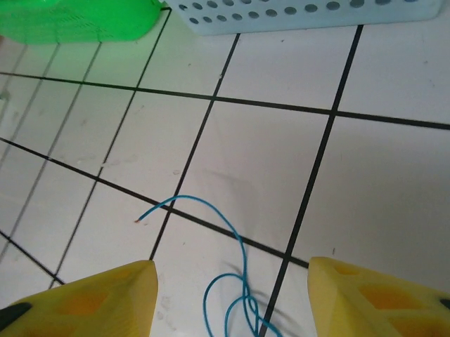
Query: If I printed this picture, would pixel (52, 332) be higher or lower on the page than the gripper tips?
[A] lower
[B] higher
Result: A
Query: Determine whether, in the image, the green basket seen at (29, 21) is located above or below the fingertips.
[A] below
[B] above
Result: B
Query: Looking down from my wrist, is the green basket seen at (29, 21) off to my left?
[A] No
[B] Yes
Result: B
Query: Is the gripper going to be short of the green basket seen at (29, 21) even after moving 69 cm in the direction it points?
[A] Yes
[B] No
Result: B
